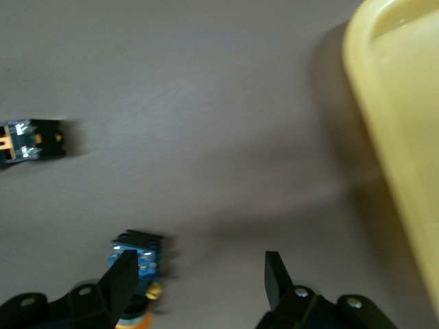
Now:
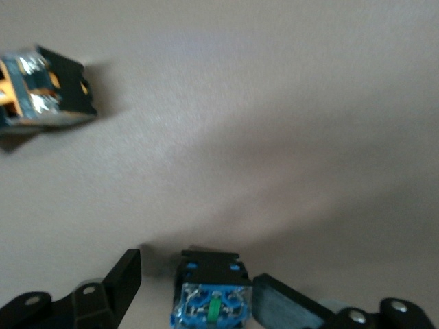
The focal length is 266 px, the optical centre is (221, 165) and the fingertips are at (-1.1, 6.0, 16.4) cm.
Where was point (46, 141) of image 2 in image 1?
[29, 165]
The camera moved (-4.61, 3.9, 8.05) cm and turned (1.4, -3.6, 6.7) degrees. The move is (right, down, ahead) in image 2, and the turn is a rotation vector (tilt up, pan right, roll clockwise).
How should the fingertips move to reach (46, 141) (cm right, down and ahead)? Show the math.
Same point in image 1: (29, 165)
Lens distortion: small
Corrected for the turn = (29, 165) rotated by (-1.4, 3.6, -6.7) degrees = (55, 192)
Shift in y = 192 − 141 = 51 px
Pixels from centre = 192 − 165 = 27 px
Depth = (focal length × move down − pixels from centre × move ahead) ÷ shift = (266 × 3.9 − 27 × 8.05) ÷ 51 = (1037.4 − 217.35) ÷ 51 = 820.05 ÷ 51 = 16.1 cm
Right of the camera = (x − centre x) × depth ÷ focal length = (46 − 221) × 16.1 ÷ 266 = -10.6 cm
Down from the camera = (y − centre y) × depth ÷ focal length = (141 − 165) × 16.1 ÷ 266 = -1.5 cm
Offset = (right, down, depth) − fingertips = (-10.6, -1.5, 16.1) − (-1.1, 6.0, 16.4) = (-9.5, -7.5, -0.3) cm
If I closed now, would that point be between the fingertips? no
